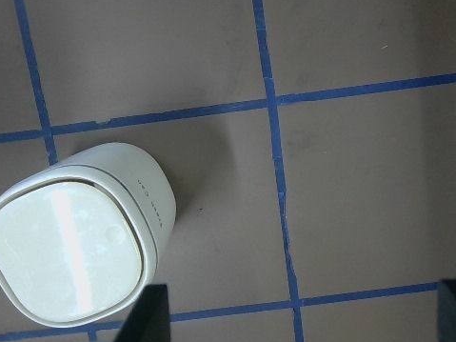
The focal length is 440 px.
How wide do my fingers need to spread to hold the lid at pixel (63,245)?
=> About 117mm across.
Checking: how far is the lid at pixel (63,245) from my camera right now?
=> The camera is 353mm from the lid at pixel (63,245).
